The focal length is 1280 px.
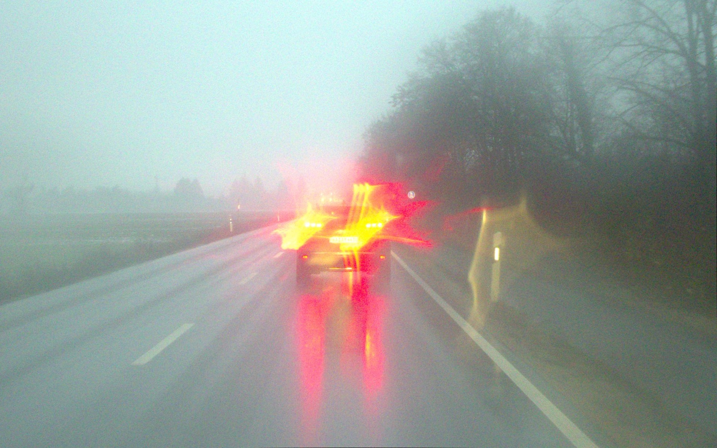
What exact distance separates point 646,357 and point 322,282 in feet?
29.3

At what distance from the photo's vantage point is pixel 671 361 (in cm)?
1414

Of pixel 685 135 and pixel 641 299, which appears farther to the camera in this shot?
pixel 685 135

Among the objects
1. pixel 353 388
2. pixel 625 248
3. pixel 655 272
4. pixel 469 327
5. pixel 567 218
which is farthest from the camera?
pixel 567 218

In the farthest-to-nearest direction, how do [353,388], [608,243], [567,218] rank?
[567,218] > [608,243] > [353,388]

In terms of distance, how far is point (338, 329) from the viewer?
74.1 ft

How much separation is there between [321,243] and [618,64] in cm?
1884

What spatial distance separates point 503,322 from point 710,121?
8525 millimetres

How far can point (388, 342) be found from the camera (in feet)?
74.0

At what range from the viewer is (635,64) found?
38657 millimetres

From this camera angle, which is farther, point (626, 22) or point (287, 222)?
point (626, 22)

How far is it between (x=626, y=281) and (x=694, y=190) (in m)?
4.43

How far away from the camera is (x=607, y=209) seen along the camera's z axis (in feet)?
97.8

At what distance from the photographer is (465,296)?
842 inches

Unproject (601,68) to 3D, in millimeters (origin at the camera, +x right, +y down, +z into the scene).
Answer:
(7447, -4544, 38850)

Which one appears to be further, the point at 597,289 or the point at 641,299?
the point at 597,289

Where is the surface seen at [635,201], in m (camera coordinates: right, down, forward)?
(6.27, -0.42, 28.76)

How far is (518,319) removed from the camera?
58.4 feet

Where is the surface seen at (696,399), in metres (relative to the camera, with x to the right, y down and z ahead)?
(2.94, 1.55, 11.04)

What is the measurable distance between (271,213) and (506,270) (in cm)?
483

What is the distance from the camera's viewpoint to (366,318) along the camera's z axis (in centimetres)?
2253

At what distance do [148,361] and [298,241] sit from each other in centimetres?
1045

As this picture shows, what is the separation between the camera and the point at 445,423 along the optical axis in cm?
884
